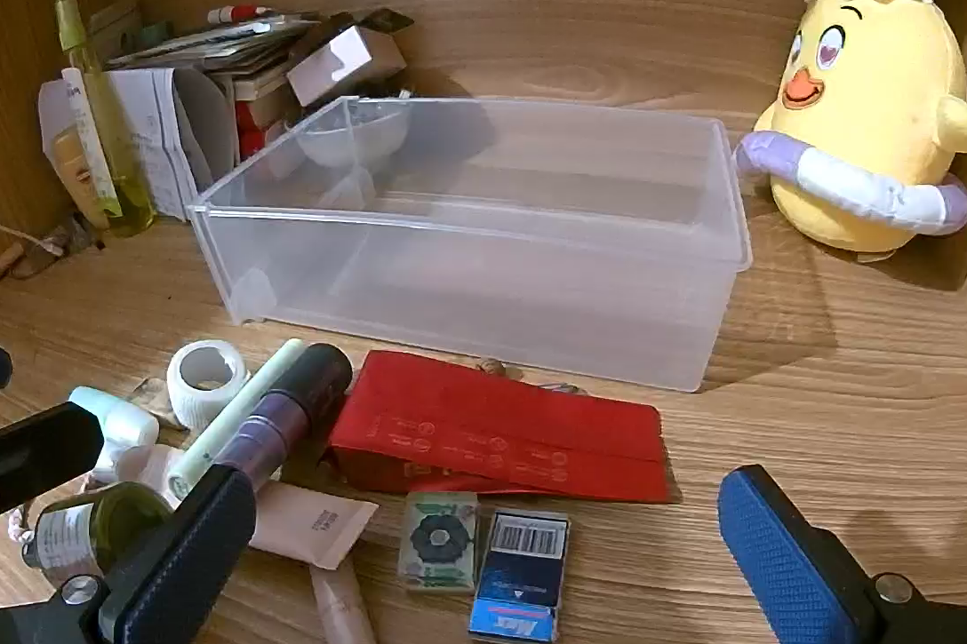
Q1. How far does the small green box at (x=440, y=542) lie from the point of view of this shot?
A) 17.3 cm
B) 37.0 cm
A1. A

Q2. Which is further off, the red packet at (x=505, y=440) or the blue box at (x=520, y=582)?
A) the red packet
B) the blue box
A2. A

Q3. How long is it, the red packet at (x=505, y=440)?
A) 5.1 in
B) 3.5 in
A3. A

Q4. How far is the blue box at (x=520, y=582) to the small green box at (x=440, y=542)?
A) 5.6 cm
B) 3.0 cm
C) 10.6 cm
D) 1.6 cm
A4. B

